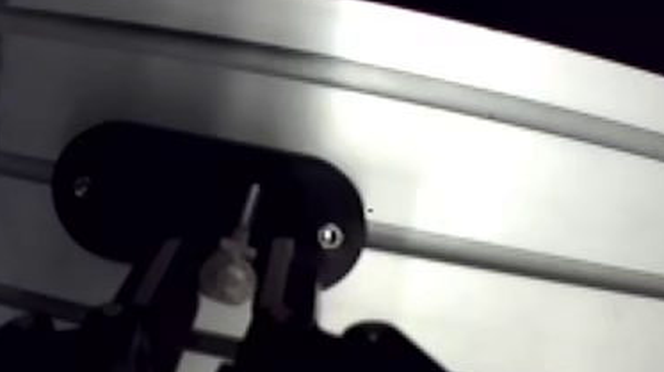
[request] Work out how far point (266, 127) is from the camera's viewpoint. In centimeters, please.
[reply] 21.7 cm
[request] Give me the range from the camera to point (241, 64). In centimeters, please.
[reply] 21.7 cm
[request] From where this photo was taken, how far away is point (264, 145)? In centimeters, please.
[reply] 21.8 cm
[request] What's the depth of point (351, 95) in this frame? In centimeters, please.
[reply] 21.5 cm
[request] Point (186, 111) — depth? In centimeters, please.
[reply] 21.6 cm
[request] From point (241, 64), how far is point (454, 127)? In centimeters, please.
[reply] 7.2 cm
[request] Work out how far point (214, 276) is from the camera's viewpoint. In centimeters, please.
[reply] 17.3 cm
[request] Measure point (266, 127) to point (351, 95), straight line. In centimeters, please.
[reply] 2.9 cm
